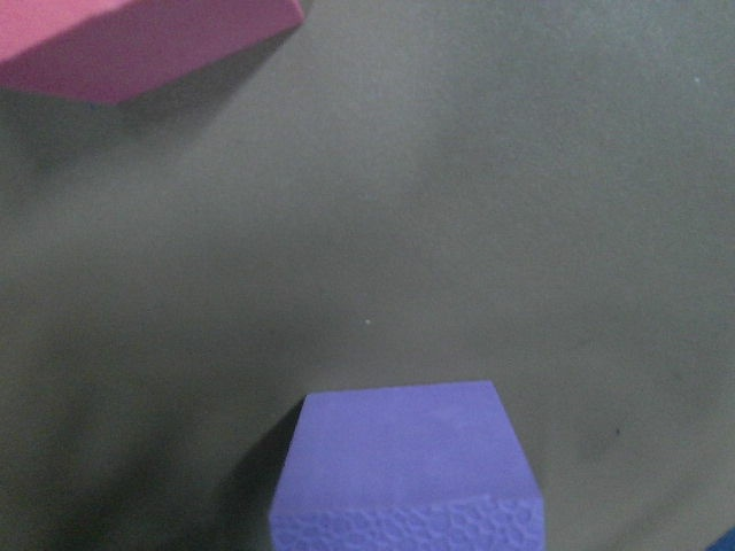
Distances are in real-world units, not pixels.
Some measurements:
Any idea how far the spot at pixel <221, 206> is from the spot at pixel <559, 201>?
Answer:
10.2cm
depth of the spot at pixel <253, 203>
Answer:
16.1cm
How far does the spot at pixel <309, 203> lie from the point of view of this shot?
Answer:
16.1cm
